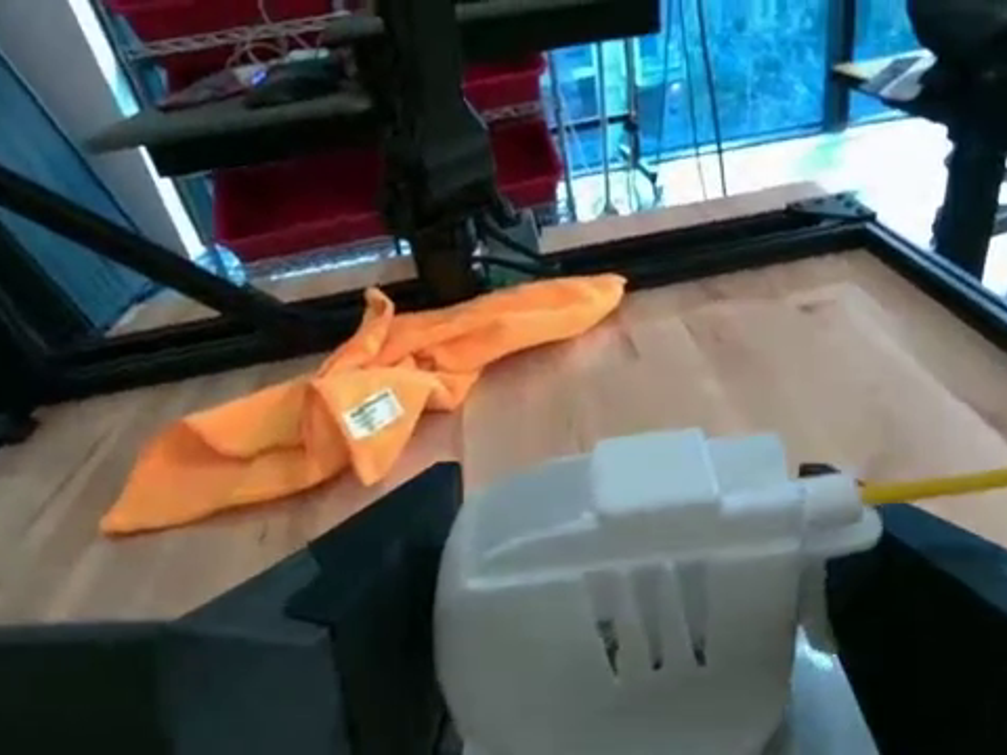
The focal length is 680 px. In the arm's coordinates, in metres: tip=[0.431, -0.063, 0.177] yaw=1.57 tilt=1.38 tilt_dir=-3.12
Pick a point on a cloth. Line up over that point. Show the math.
Cloth: pixel (326, 422)
Spot straight below the gripper: below the picture
Offset right in the picture ≈ -0.188 m
Offset up in the picture ≈ 0.256 m
Picture right, in the arm's axes = (cos(yaw), sin(yaw)) = (cos(1.57), sin(1.57)) = (0.001, 1.000)
Picture up, in the arm's axes = (-sin(yaw), cos(yaw)) = (-1.000, 0.001)
Move = offset right * picture right + offset up * picture up = -0.188 * (0.001, 1.000) + 0.256 * (-1.000, 0.001) = (-0.256, -0.188) m
Target = tip + move = (0.431, -0.063) + (-0.256, -0.188) = (0.175, -0.251) m
Distance to move = sqrt((-0.256)^2 + (-0.188)^2) = 0.318 m
Lined up before the move (within 0.02 m)? 0.318 >= 0.02, so no
